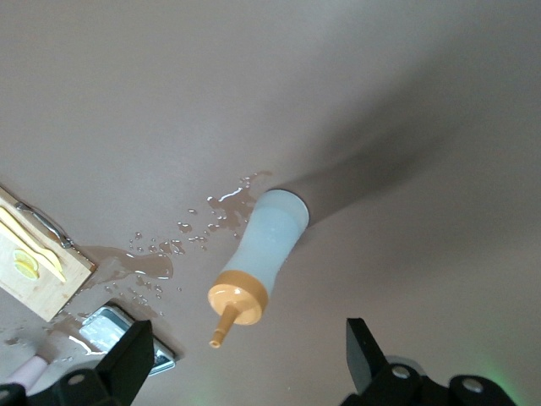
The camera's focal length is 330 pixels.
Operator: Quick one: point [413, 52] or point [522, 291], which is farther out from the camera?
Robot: point [522, 291]
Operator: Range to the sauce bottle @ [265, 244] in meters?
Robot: 0.335
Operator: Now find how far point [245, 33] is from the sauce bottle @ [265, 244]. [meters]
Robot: 0.211
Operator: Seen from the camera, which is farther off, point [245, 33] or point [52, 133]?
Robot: point [52, 133]
